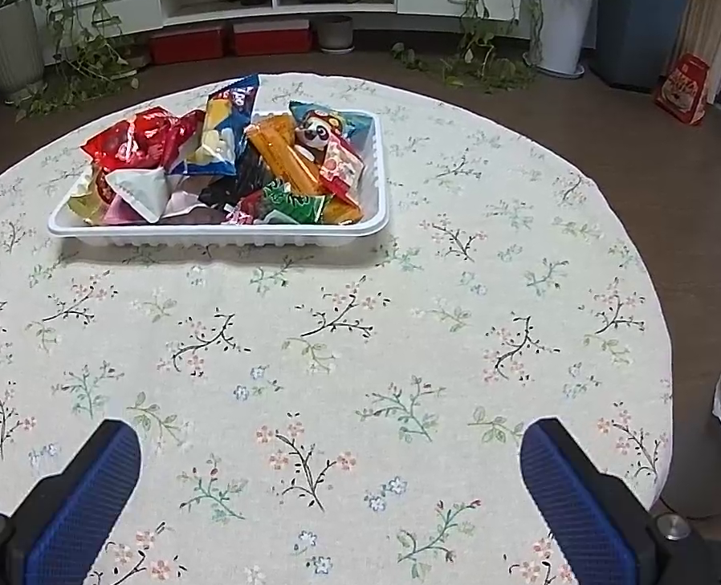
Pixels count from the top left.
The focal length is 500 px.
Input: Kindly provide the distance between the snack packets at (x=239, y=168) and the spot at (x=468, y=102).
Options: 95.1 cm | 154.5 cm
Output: 154.5 cm
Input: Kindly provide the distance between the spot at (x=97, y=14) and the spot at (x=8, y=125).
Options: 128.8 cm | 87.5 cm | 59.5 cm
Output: 59.5 cm
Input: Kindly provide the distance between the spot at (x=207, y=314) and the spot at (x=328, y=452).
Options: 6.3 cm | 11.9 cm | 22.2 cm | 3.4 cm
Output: 11.9 cm
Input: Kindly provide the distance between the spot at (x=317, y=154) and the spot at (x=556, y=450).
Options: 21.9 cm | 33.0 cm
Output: 33.0 cm
